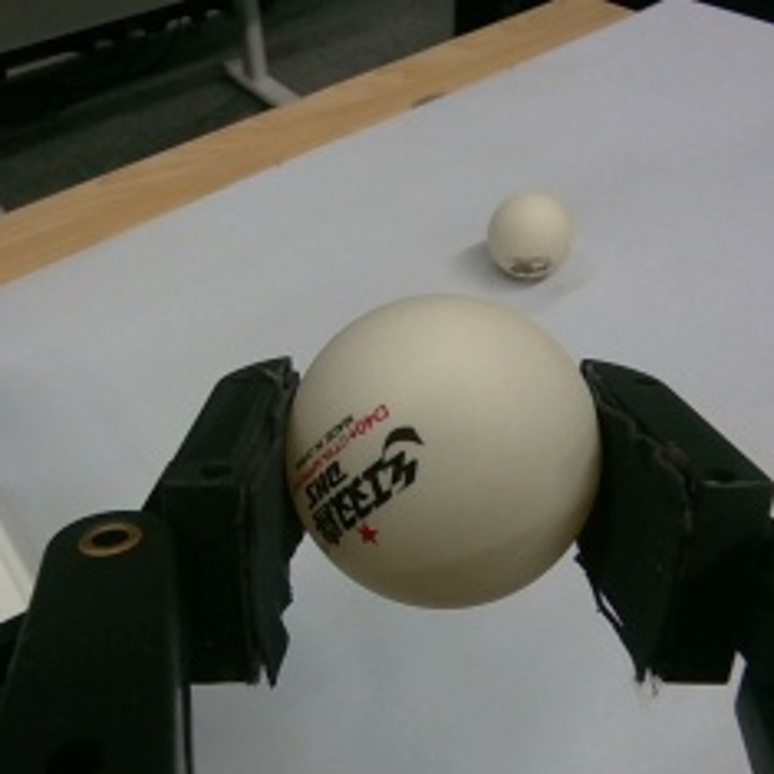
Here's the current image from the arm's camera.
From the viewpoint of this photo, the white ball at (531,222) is 13.0 in away.
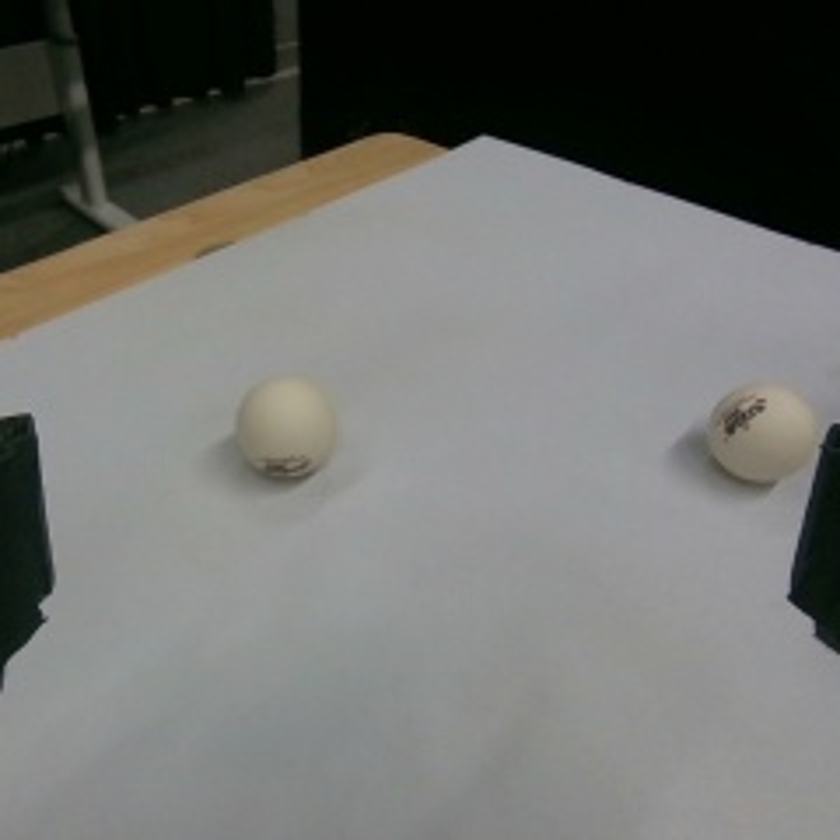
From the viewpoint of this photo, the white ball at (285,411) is 11.4 in away.
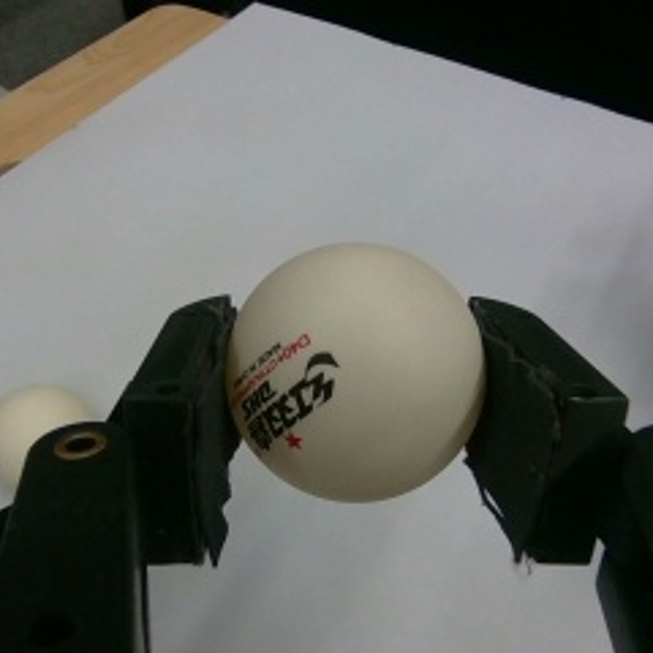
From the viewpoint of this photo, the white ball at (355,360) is 2.7 in away.
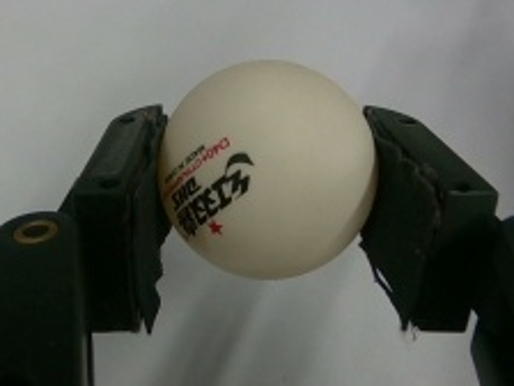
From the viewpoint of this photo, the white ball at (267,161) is 2.6 in away.
